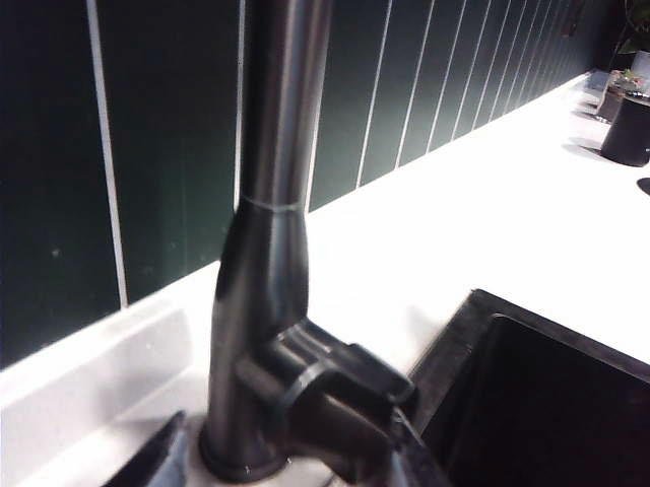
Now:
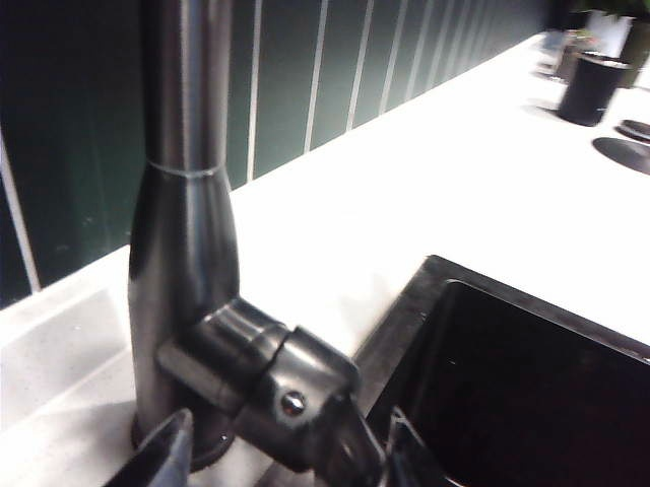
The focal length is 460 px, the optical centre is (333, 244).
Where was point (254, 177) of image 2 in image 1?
[310, 209]
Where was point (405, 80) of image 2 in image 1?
[453, 121]
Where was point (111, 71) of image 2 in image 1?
[201, 117]
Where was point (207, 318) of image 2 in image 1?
[279, 335]
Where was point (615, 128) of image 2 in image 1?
out of view
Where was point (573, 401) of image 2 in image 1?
[621, 442]
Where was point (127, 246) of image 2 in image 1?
[200, 270]
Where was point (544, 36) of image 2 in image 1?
[589, 76]
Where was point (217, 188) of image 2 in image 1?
[297, 220]
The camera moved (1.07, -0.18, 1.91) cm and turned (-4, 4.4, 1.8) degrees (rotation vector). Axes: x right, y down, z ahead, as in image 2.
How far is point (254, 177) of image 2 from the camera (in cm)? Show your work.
Match in image 1: (310, 209)
Lens distortion: small
With the camera's turn undone = (310, 209) rotated by (4, -4.4, -1.8) degrees = (272, 177)
Disparity in x = 272 - 254 = 18 px
Pixels from centre = 272 - 333 = -61 px
Depth = (focal length * move right - pixels from centre * move ahead) / disparity = (460 * 1.07 - (-61) * 1.91) / 18 = (492.2 - (-116.51)) / 18 = 608.71 / 18 = 33.8 cm
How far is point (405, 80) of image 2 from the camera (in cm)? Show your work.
Match in image 1: (453, 121)
Lens distortion: small
With the camera's turn undone = (453, 121) rotated by (4, -4.4, -1.8) degrees = (414, 85)
Disparity in x = 414 - 405 = 9 px, too small to triangulate
Depth ~ 52.1 cm
